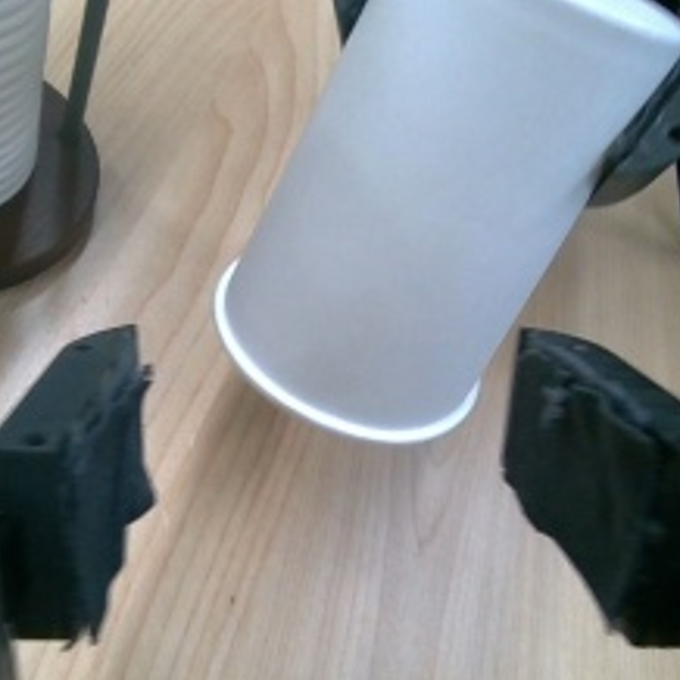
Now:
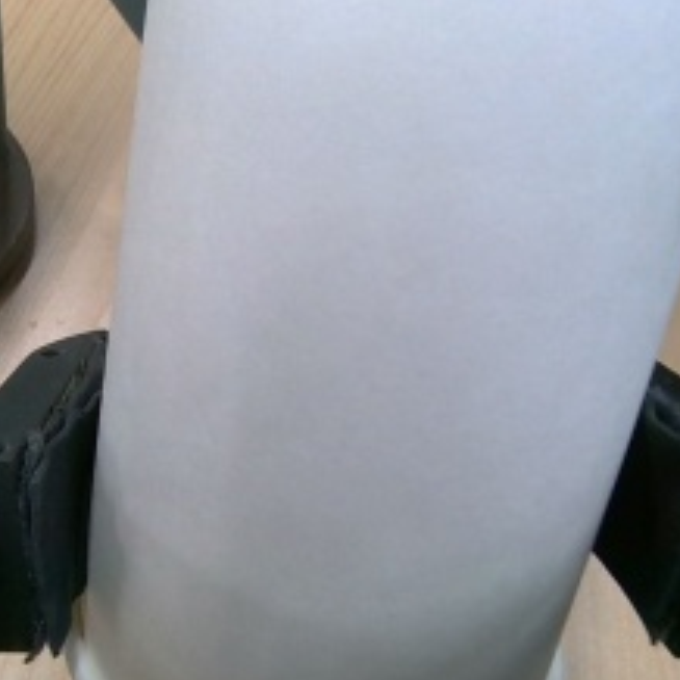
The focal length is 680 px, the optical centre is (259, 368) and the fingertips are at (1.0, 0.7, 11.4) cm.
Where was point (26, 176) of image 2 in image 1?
[94, 162]
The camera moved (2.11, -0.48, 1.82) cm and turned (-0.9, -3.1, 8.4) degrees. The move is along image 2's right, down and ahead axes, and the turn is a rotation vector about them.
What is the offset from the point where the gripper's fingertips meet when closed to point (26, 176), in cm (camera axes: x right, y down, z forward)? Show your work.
In image 1: (94, 162)
Lens distortion: small
With the camera's turn undone = (94, 162) rotated by (0.9, 3.1, -8.4) degrees = (103, 177)
Parallax in x = 103 − 26 = 77 px
Pixels from centre = 103 − 259 = -156 px
Depth = (focal length × move right − pixels from centre × move ahead) / parallax = (680 × 2.11 − (-156) × 1.82) / 77 = (1434.8 − (-283.92)) / 77 = 1718.72 / 77 = 22.3 cm
Right of the camera = (x − centre x) × depth / focal length = (26 − 259) × 22.3 / 680 = -7.6 cm
Down from the camera = (y − centre y) × depth / focal length = (176 − 368) × 22.3 / 680 = -6.3 cm
Offset = (right, down, depth) − fingertips = (-7.6, -6.3, 22.3) − (1.0, 0.7, 11.4) = (-8.6, -7.0, 10.9) cm
Between the fingers? no
